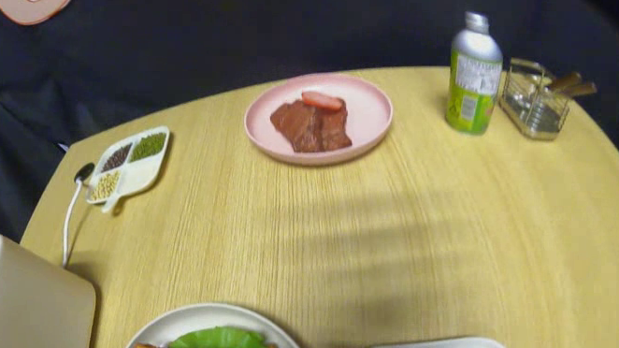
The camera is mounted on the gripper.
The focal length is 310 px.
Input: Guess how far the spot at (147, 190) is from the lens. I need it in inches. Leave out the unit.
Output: 16.2
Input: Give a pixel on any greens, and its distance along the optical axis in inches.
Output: (228, 343), 8.3 inches
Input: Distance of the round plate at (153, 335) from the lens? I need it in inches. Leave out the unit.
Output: 8.8
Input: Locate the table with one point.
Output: (439, 238)
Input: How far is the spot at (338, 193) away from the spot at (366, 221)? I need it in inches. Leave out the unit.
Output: 2.0
